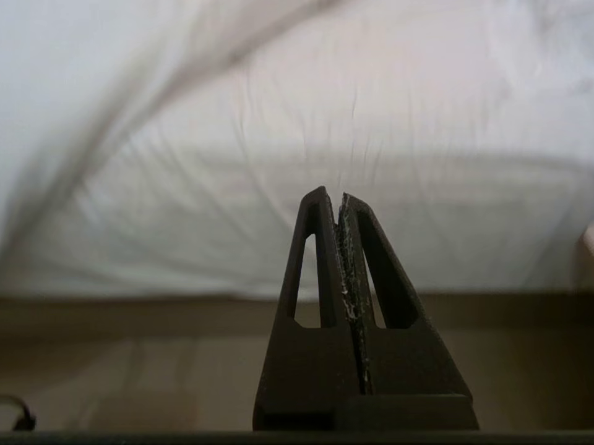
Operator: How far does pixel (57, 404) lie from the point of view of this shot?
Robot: About 77.8 cm
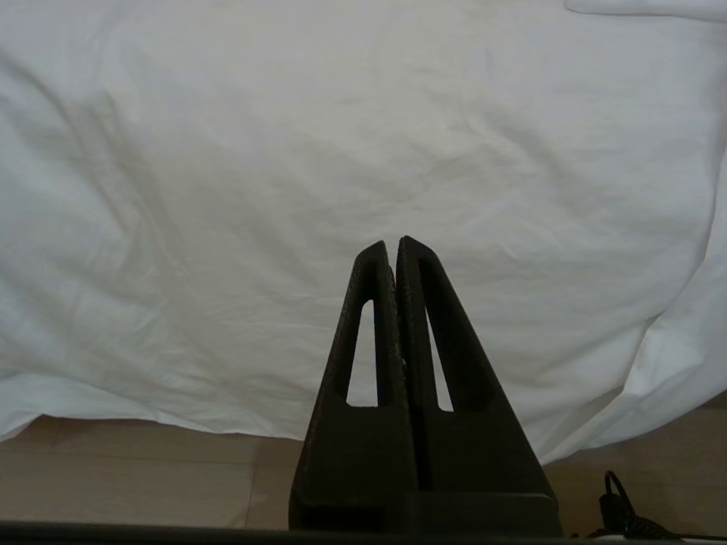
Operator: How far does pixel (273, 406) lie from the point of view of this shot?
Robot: About 49.5 cm
